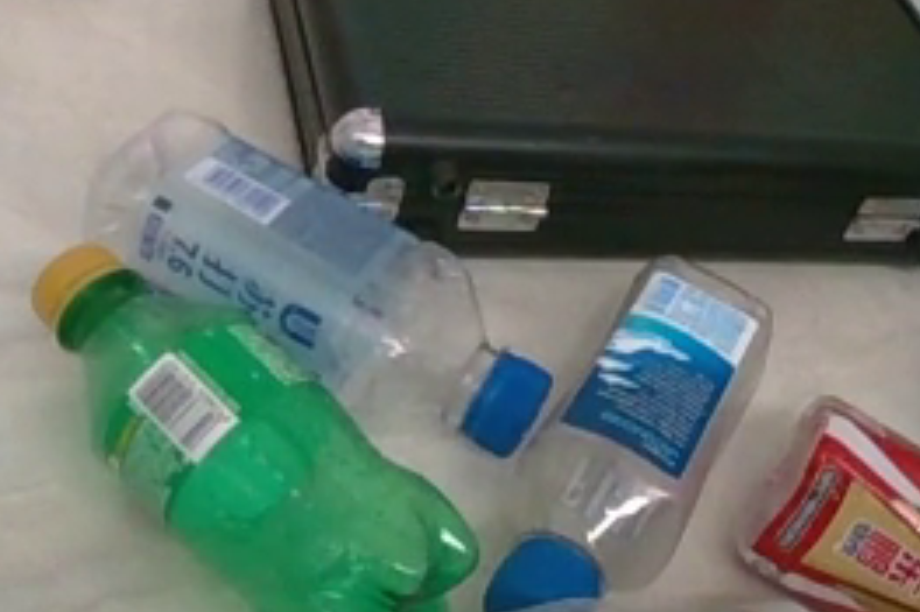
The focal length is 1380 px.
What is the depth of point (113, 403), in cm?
38.8
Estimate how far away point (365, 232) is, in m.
0.448
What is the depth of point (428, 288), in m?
0.444
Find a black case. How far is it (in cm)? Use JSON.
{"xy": [543, 64], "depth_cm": 52.9}
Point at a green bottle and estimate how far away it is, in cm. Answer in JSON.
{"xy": [334, 540], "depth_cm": 36.3}
